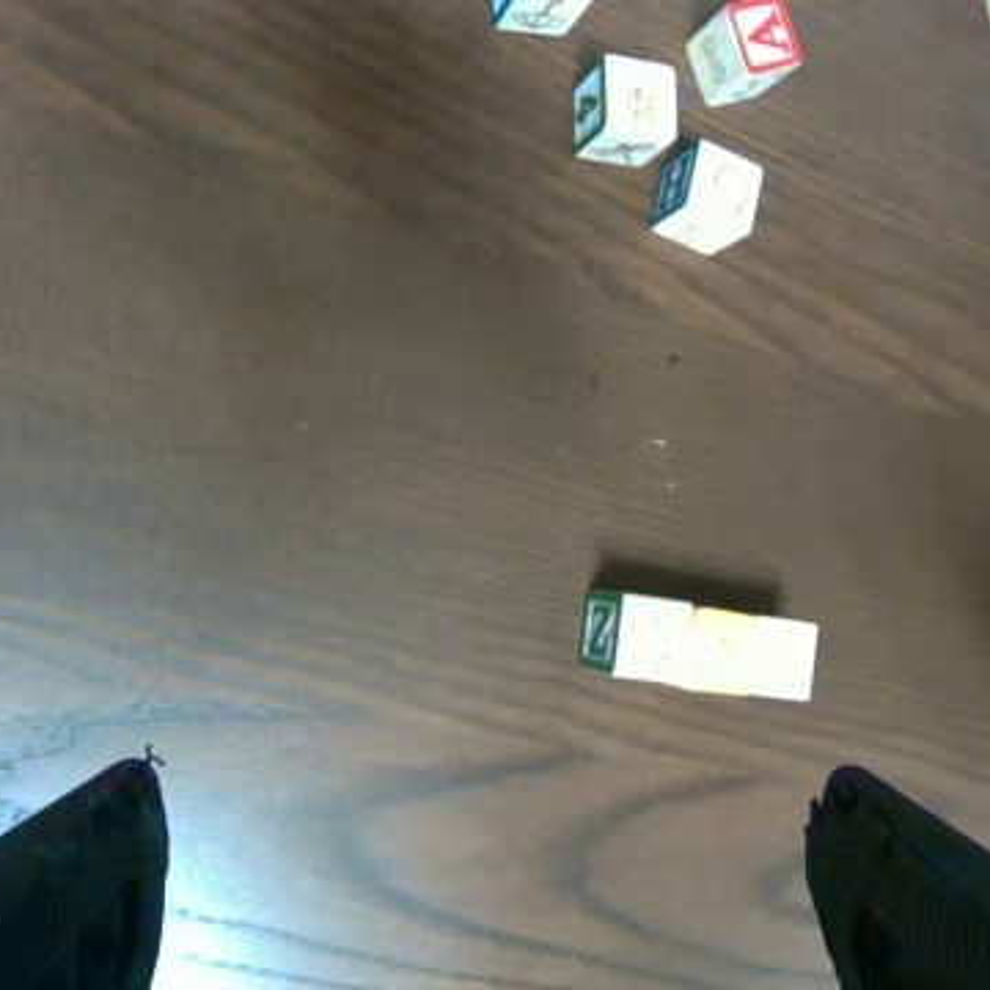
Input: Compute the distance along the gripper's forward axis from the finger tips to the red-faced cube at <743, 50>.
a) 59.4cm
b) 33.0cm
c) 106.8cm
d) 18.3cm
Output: b)
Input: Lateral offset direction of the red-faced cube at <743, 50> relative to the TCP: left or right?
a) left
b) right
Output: b)
